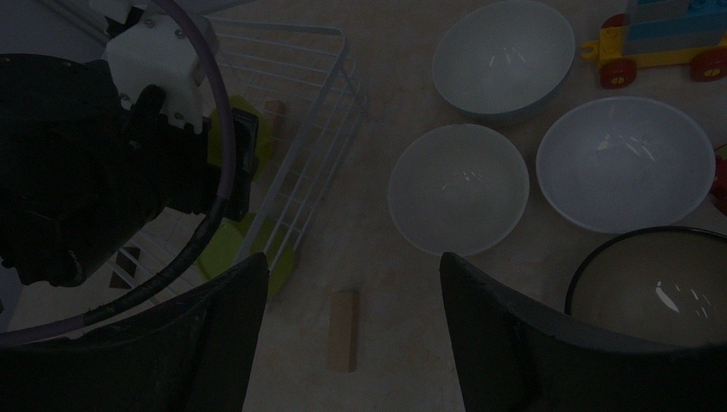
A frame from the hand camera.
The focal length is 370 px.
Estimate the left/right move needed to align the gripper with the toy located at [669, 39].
9.8 inches right
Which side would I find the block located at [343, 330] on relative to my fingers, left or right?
left
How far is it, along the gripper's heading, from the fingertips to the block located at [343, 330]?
2.5 inches
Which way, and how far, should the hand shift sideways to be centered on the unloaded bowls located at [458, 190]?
3.9 inches right
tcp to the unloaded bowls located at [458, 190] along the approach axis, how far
6.8 inches
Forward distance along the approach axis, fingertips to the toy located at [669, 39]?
8.3 inches
